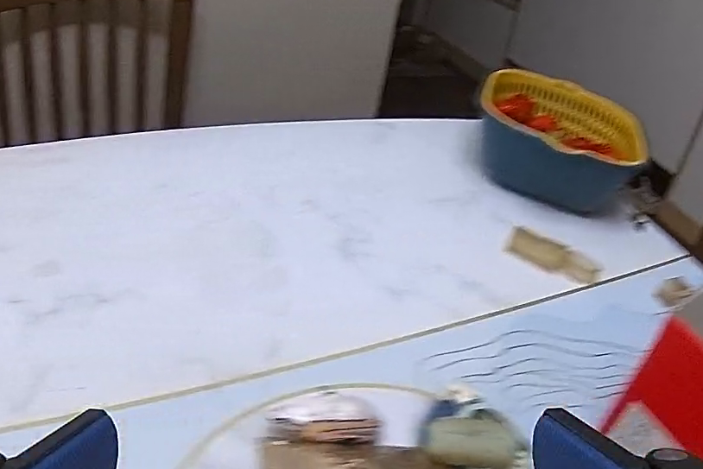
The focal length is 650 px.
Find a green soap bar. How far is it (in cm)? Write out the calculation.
Location: (470, 442)
Endpoints: (469, 468), (474, 415)
Span in pixels = √((474 - 469)² + (468 - 415)²) = 53 px
Physical span ≈ 2.9 cm
Distance = focal length · physical span / span in pixels = 650 · 2.9 / 53 = 35.6 cm
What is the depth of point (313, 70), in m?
1.426
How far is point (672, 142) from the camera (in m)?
2.079
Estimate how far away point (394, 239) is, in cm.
52.2
